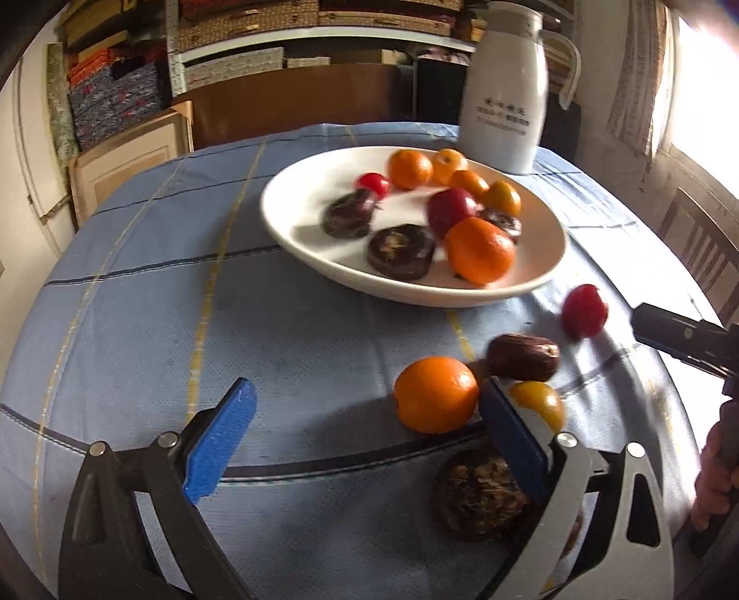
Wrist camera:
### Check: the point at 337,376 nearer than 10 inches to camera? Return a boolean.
true

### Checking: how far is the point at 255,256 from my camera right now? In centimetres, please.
roughly 20.7 centimetres

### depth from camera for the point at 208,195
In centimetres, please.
roughly 28.8 centimetres

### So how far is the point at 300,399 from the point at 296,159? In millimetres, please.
roughly 350 millimetres

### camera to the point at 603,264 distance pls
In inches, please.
roughly 8.7 inches

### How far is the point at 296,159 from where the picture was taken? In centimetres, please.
roughly 36.3 centimetres

